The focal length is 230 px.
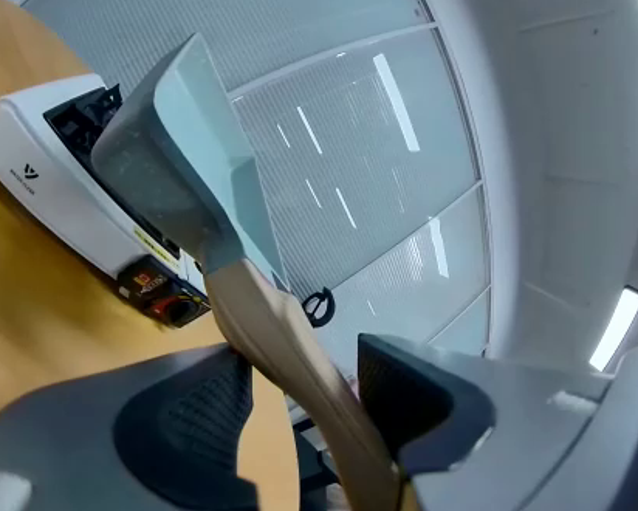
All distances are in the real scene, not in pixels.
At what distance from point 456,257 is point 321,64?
1.584 m

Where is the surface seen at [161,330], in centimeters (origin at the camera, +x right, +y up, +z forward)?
(-21.5, -10.8, 28.4)

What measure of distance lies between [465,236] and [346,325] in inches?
43.77

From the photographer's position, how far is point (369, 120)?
1.049m

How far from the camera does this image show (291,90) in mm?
883

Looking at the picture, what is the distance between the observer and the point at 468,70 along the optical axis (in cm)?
113.6

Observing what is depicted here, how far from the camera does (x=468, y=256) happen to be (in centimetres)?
170.9

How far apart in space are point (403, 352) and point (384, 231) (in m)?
1.303

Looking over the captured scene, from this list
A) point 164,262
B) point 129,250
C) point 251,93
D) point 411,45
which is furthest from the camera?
point 411,45

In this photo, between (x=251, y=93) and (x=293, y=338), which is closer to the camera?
(x=293, y=338)

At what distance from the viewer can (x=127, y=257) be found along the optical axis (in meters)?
0.205

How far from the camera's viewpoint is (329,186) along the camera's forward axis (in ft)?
3.634

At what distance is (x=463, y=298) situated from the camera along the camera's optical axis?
1.881 metres

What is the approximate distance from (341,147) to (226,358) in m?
1.136

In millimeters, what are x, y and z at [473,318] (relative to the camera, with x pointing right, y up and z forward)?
(1508, -645, 2062)

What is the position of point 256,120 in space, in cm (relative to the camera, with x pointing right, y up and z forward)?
(-27.1, 58.0, 88.5)

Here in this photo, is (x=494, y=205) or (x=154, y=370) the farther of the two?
(x=494, y=205)

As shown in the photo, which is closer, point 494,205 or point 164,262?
point 164,262

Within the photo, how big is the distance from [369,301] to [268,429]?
113.9 cm

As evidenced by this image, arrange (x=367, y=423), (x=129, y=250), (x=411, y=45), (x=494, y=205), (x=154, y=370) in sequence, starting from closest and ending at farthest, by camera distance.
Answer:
(x=154, y=370), (x=367, y=423), (x=129, y=250), (x=411, y=45), (x=494, y=205)

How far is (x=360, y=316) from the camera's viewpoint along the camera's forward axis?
1.485m

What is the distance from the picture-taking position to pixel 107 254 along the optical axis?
19.0 centimetres

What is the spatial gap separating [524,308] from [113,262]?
3.914 m
